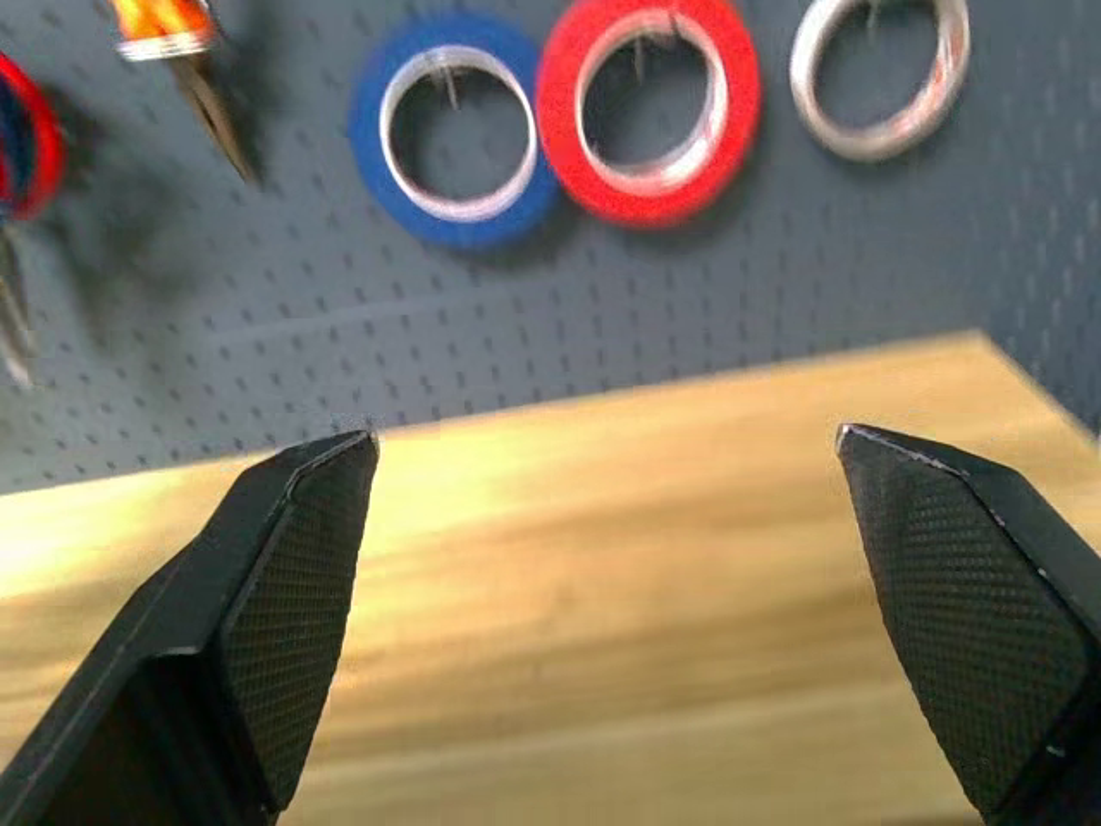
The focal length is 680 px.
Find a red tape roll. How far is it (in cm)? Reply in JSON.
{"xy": [716, 38], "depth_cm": 33.1}
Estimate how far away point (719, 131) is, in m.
0.365
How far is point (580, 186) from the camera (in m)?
0.366
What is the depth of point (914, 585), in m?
0.084
